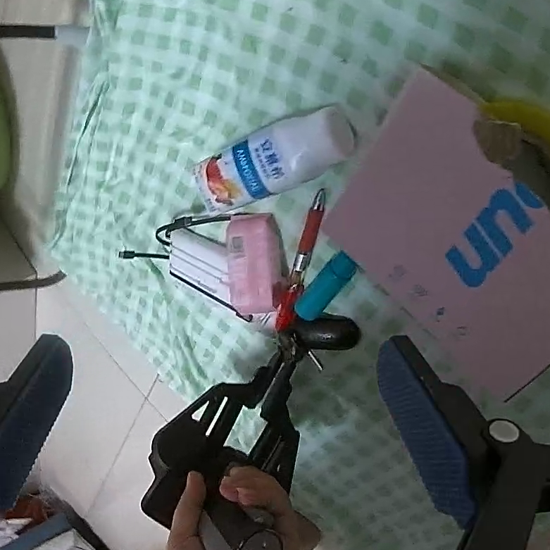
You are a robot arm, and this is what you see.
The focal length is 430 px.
Where should a robot be, right or left of the pink box near (460, 241), to pull it away from the side edge of the picture it's nearest?
left
Which image direction, right or left, takes a centred tool toward the pink box near (460, 241)?
right
If this picture were rotated 90 degrees clockwise, which of the blue tube or the small white bottle near (287, 153) would be further left?
the blue tube
Going from the top of the image toward the bottom, which do you get to later: the blue tube or the small white bottle near (287, 153)?
the blue tube
